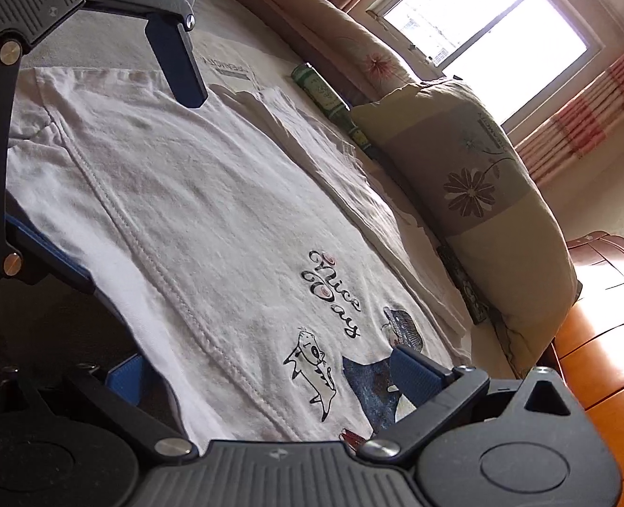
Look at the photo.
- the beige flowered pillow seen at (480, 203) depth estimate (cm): 64.3
